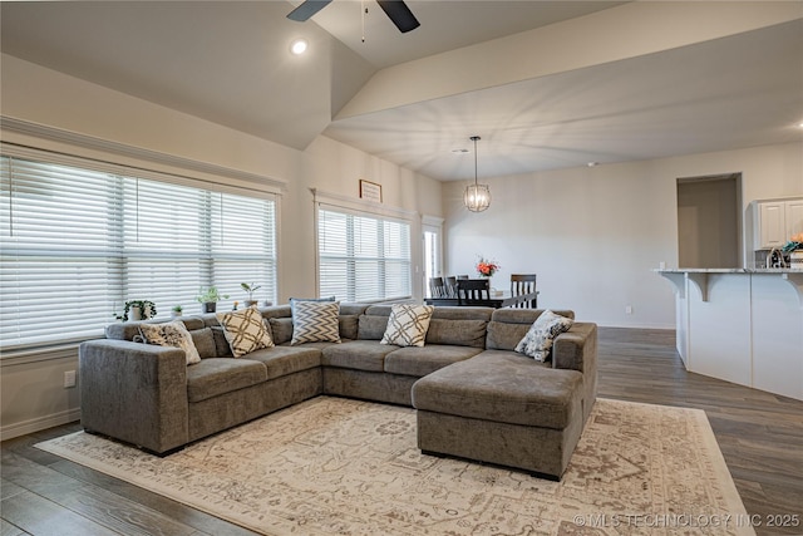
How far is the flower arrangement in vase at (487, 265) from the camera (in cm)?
552.3
